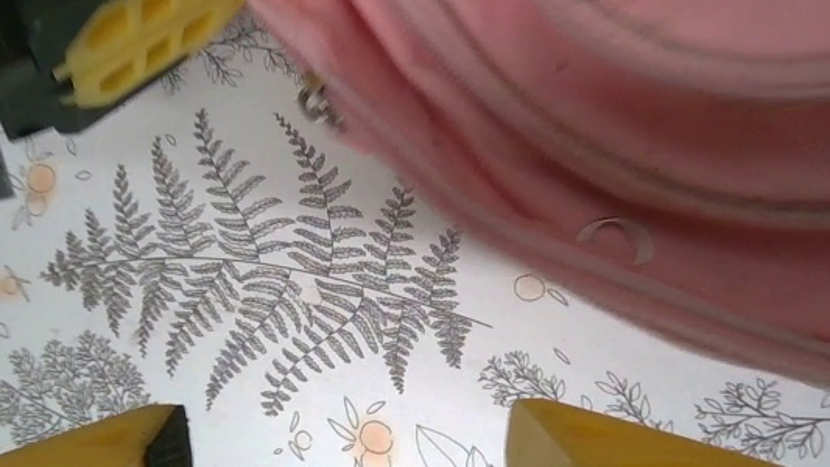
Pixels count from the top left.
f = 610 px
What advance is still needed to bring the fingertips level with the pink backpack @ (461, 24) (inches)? About 2.6 in.
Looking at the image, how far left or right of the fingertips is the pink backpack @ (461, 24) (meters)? That's 0.026 m to the right.
